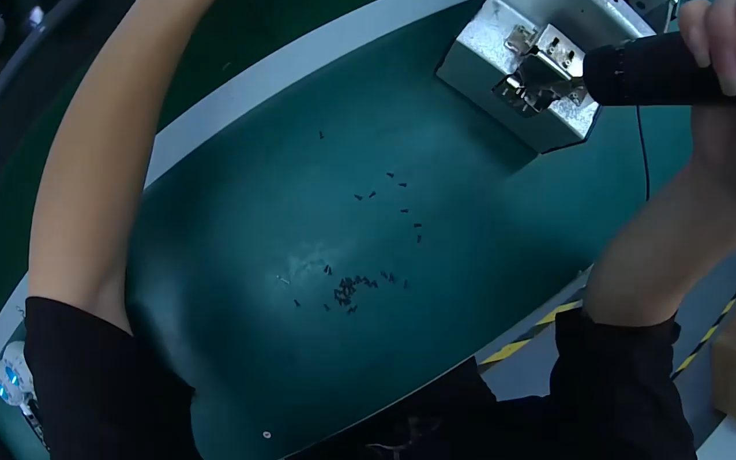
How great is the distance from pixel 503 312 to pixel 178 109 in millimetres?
362

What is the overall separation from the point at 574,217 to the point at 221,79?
367mm

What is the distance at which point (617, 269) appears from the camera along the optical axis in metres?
0.22

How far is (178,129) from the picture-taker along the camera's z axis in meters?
0.29

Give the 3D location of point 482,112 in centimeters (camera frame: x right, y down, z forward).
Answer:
(10.4, -10.8, 29.9)

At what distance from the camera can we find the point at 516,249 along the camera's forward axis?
0.994ft

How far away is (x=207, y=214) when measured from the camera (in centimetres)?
29.8

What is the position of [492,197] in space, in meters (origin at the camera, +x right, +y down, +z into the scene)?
(0.111, -0.029, 0.302)

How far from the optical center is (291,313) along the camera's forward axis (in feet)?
0.99

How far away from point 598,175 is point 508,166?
0.328 ft

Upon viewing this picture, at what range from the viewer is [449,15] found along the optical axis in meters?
0.29

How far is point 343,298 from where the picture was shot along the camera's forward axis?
304 millimetres

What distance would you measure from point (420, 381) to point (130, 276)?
0.972 feet

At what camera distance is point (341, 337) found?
1.002ft

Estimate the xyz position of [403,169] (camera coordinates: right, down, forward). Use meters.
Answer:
(0.030, -0.052, 0.301)

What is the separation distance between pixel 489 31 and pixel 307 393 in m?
0.34

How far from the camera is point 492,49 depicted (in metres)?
0.22
